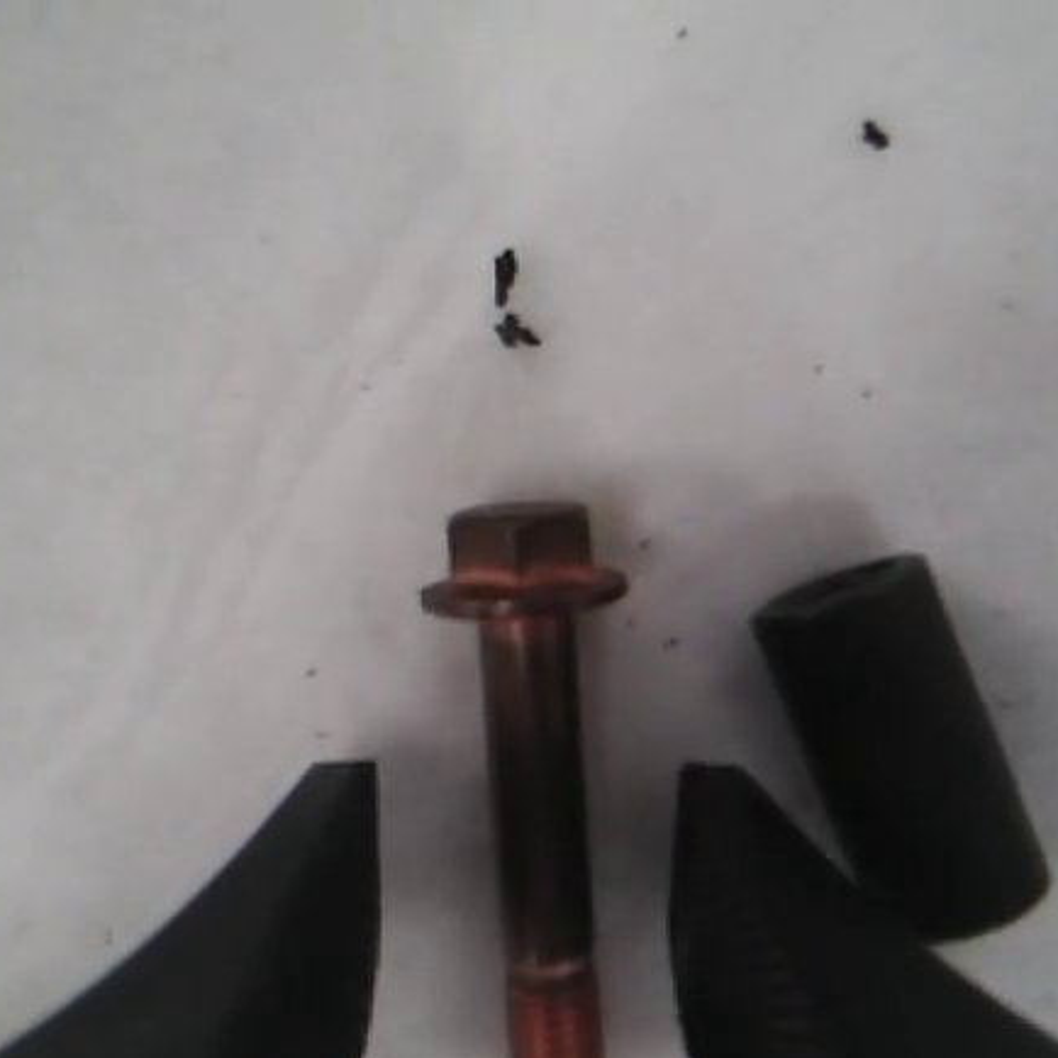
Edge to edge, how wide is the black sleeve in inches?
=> 0.7 inches.
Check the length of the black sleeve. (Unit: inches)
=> 1.4 inches.
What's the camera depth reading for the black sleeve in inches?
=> 4.4 inches.
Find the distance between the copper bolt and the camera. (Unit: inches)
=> 4.5 inches.
